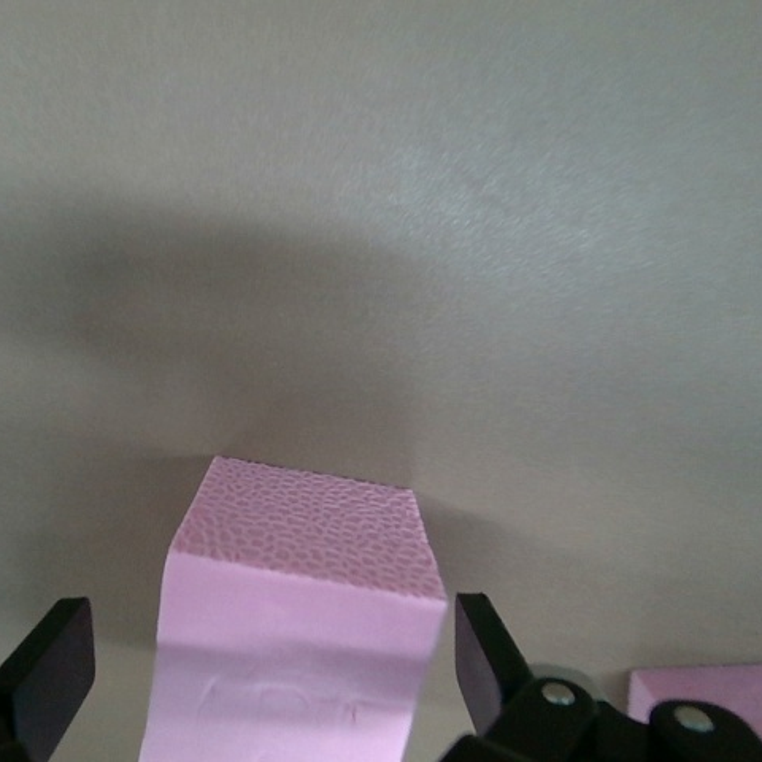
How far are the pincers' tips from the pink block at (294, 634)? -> That's about 4.0 cm.
